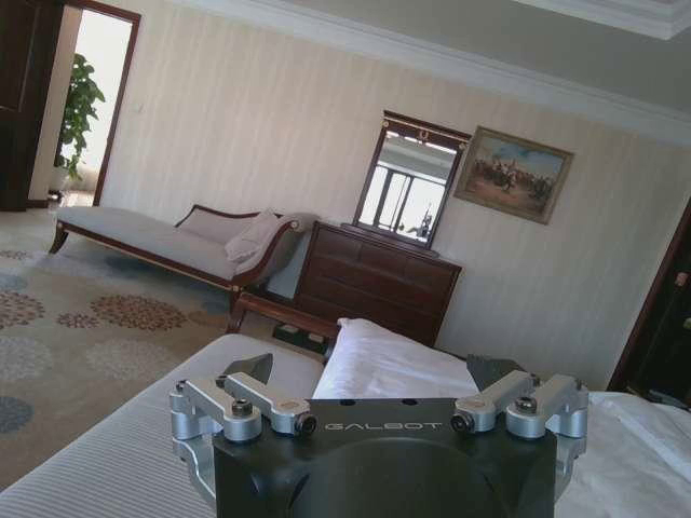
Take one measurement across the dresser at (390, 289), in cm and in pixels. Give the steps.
Real span ≈ 113.7 cm
Opposite edges: (305, 261), (446, 308)
Apparent span = √((446 - 305)² + (308 - 261)²) = 149 px
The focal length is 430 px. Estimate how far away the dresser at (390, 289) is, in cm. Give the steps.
Depth = focal length × real span / apparent span = 430 × 113.7 / 149 = 328.1 cm
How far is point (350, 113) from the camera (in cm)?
361.4
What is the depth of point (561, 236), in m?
3.512
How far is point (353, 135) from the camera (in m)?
3.630
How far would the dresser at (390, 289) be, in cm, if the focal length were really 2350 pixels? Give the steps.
Depth = focal length × real span / apparent span = 2350 × 113.7 / 149 = 1793.3 cm
